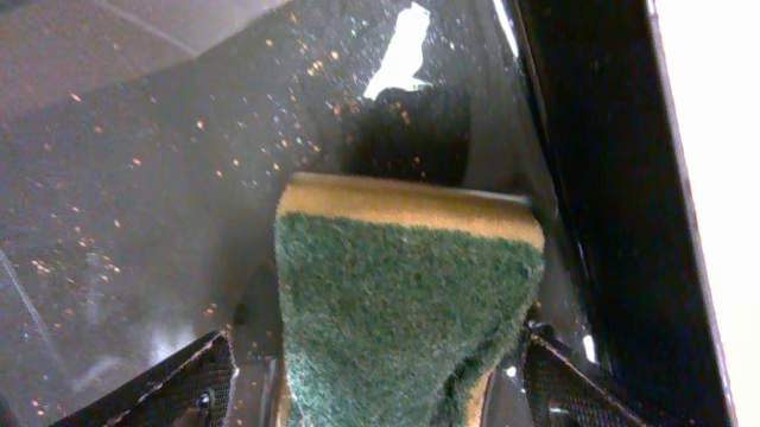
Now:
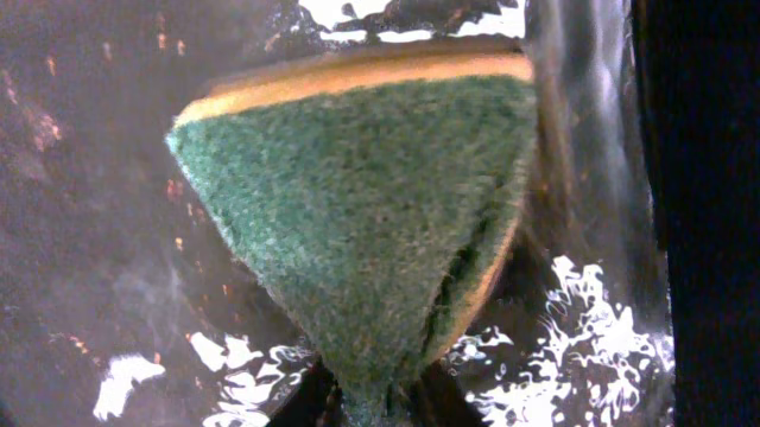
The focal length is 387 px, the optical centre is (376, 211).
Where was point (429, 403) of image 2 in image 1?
on the gripper
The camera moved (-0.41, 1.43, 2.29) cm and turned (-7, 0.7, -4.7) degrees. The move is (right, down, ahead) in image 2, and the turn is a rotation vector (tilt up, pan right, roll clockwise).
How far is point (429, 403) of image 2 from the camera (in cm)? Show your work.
In image 1: it moves with the camera, so can't triangulate
Depth by eye ~ 6.0 cm
